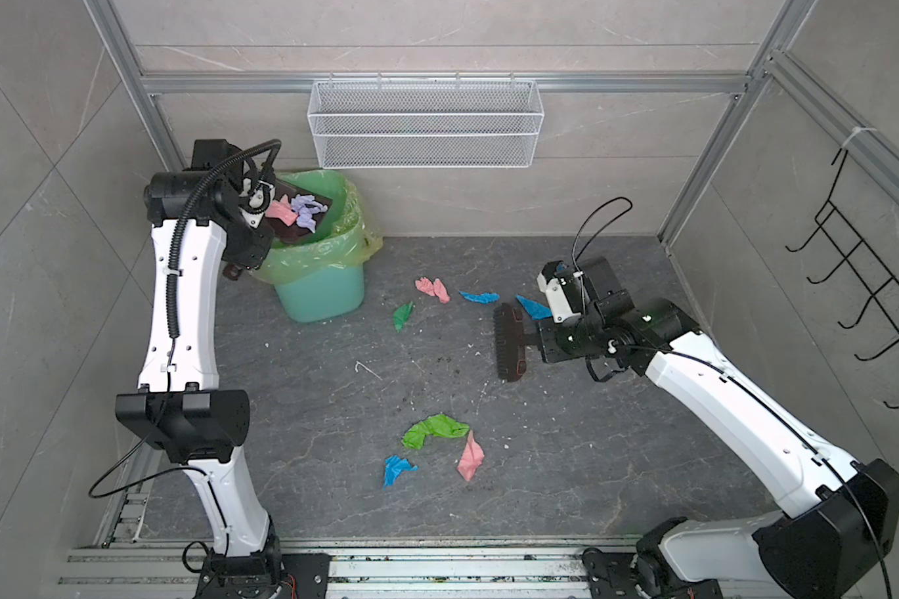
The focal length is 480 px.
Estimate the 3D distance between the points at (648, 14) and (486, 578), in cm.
100.8
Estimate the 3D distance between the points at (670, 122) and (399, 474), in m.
0.908
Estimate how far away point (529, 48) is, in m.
0.900
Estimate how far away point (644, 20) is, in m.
0.866
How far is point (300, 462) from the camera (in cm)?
87.6
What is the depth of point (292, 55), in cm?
90.7
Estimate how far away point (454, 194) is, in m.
1.174
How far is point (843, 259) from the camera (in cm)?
75.2
